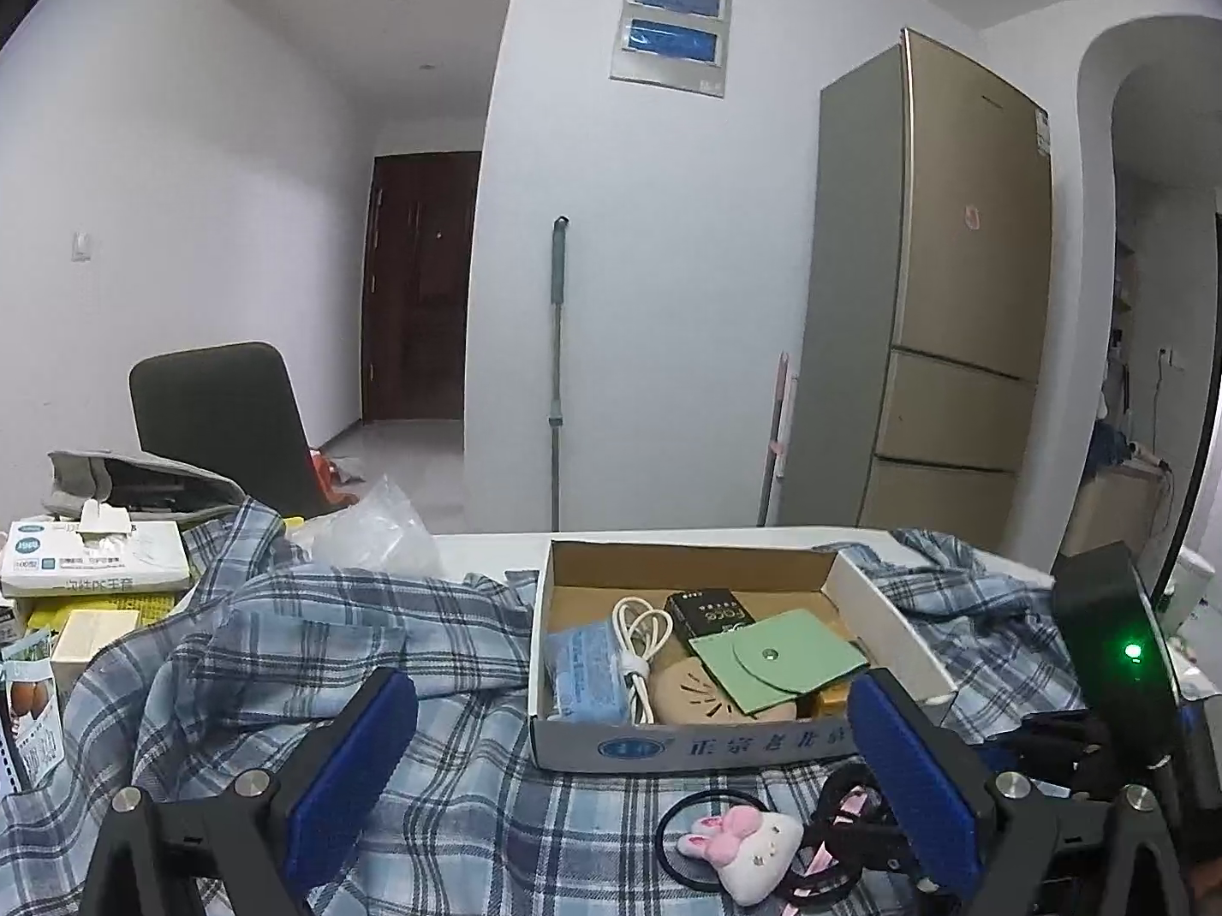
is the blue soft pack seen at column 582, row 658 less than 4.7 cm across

Yes

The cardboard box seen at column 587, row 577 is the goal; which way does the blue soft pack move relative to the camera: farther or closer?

Farther

